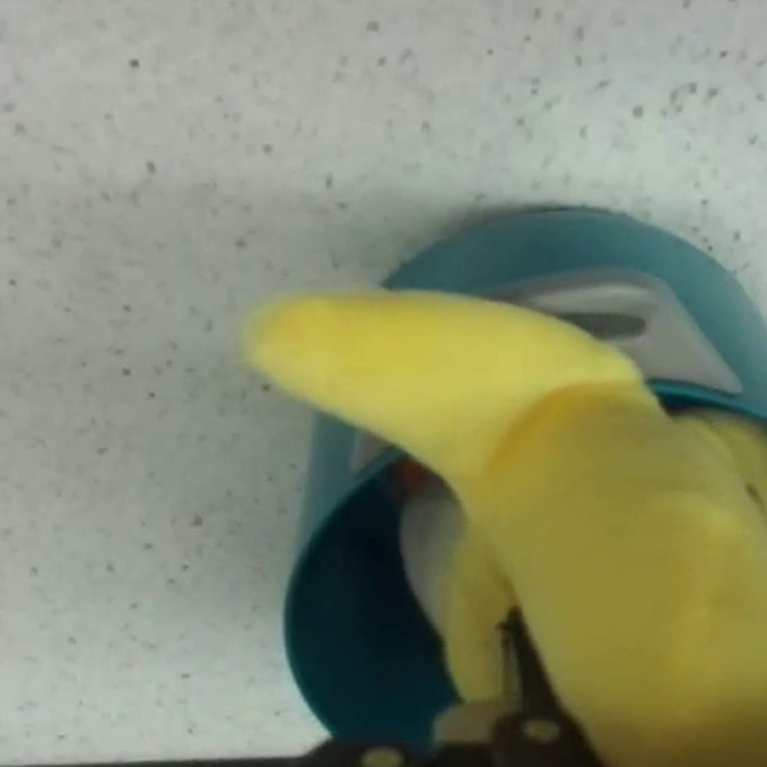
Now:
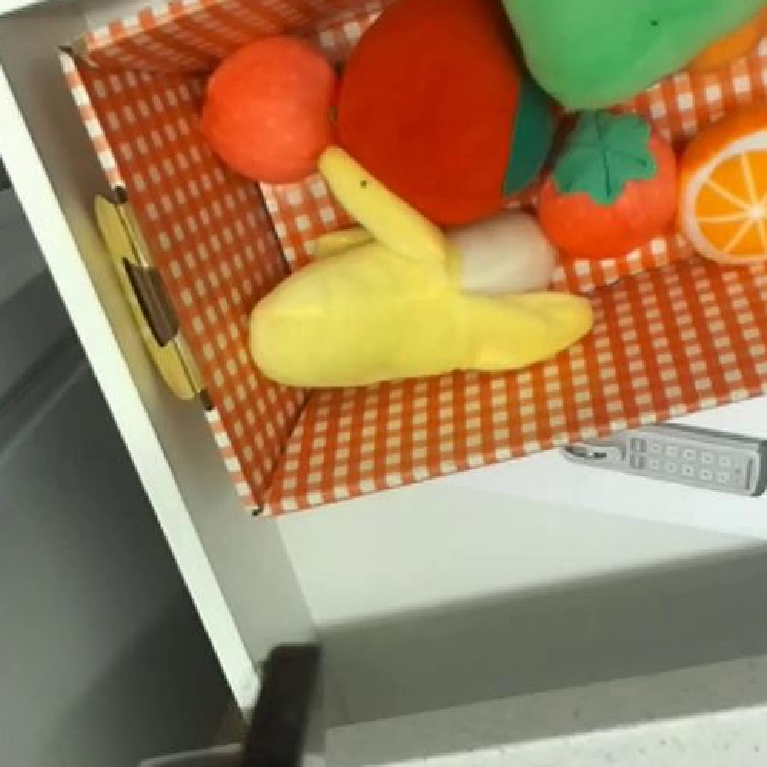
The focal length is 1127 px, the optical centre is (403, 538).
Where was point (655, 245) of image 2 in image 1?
out of view
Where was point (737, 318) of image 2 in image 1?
out of view
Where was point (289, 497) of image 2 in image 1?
out of view
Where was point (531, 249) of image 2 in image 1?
out of view
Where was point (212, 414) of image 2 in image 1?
out of view
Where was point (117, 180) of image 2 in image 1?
out of view
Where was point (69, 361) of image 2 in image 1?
out of view
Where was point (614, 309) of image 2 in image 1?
out of view
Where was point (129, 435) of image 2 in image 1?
out of view
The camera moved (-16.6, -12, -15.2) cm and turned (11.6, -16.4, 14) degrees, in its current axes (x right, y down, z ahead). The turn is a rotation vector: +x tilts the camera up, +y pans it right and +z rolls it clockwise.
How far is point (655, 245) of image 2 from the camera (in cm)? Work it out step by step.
In image 1: out of view, so can't triangulate
Depth ~ 46.1 cm
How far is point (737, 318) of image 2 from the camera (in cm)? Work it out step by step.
In image 1: out of view, so can't triangulate
Depth ~ 42.4 cm
